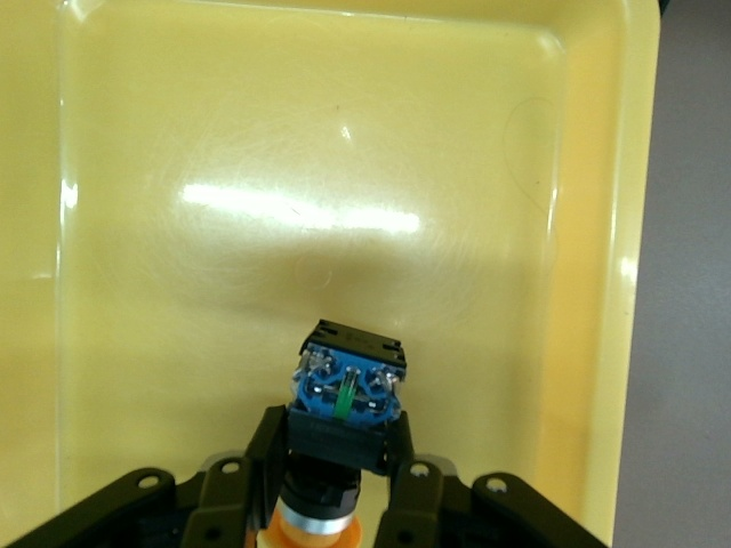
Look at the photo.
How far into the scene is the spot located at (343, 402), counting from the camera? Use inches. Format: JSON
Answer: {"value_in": 5.6}
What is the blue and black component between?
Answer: The gripper's black fingers
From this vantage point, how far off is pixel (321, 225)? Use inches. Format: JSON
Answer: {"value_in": 7.7}
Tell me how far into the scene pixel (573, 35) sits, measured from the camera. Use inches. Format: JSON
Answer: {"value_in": 7.5}
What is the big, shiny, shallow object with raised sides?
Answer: A yellow tray
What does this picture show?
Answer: A black robot gripper holds a small black and blue electrical component with an orange part below it, over an otherwise empty yellow tray on a grey surface.
